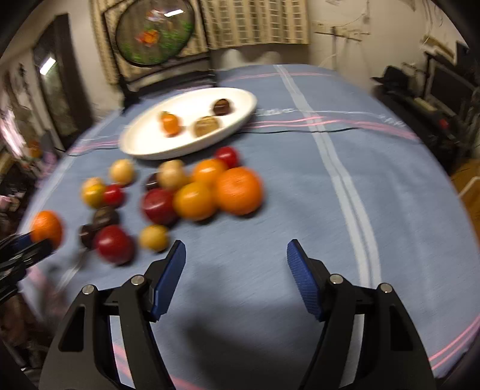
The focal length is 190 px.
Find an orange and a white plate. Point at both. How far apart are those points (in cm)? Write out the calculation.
Orange: pixel (239, 191), depth ≈ 15.7 cm
White plate: pixel (144, 140), depth ≈ 31.3 cm
Difference across the image ≈ 21.0 cm
Depth difference = 31.3 − 15.7 = 15.6 cm
Distance = √(difference across the image² + depth difference²) = √(21.0² + 15.6²) = 26.2 cm
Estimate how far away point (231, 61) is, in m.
0.962
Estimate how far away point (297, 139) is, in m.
0.242
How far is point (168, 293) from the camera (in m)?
0.077
